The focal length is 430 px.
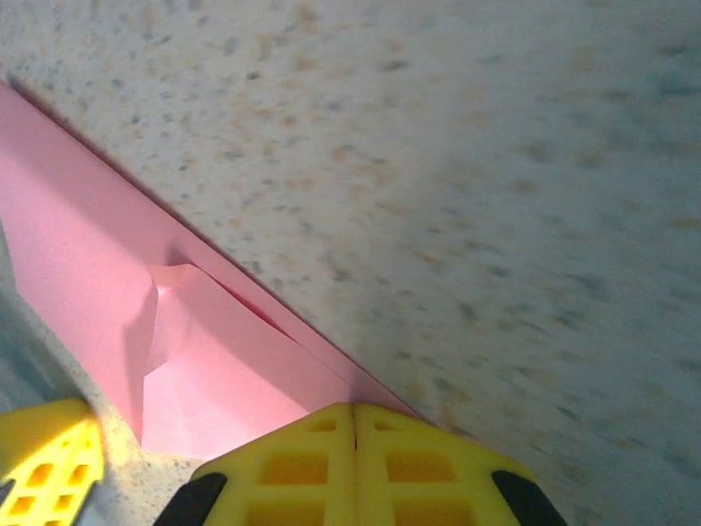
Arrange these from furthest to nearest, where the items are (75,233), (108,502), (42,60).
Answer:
1. (108,502)
2. (75,233)
3. (42,60)

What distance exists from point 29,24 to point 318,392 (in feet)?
0.466

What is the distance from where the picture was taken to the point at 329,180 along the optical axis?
0.262 feet

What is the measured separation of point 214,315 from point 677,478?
0.099 meters

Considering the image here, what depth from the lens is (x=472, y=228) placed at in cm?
6.6

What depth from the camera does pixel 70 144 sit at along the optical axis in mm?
136

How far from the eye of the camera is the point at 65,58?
12.4cm

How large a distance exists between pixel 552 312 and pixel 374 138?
3.9cm

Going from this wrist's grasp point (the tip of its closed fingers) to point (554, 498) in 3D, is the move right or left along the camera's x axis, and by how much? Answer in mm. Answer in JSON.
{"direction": "right", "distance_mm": 32}

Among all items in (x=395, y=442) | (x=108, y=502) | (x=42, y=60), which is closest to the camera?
(x=395, y=442)

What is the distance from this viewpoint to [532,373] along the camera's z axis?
0.220ft

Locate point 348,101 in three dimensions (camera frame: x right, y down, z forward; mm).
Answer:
(-1, -28, 73)

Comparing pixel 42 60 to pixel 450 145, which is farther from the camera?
pixel 42 60

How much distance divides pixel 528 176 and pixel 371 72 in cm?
3.0

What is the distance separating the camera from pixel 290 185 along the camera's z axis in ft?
0.282

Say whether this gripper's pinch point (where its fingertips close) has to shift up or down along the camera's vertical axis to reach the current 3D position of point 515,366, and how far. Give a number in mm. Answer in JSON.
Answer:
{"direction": "up", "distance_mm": 19}

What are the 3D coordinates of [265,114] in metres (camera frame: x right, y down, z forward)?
(-0.017, -0.030, 0.085)

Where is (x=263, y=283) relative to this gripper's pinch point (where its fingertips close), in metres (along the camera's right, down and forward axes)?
(-0.022, -0.031, 0.006)

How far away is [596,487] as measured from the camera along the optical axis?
66 mm

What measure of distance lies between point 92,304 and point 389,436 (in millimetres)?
138

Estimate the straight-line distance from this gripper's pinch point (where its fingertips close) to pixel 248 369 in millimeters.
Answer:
34

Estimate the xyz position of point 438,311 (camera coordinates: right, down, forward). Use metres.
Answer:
(0.015, 0.008, 0.074)

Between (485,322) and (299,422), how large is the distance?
39mm

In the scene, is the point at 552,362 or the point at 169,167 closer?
the point at 552,362

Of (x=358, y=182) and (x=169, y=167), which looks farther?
(x=169, y=167)

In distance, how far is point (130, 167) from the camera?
0.119 m

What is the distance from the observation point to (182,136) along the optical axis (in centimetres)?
10.2
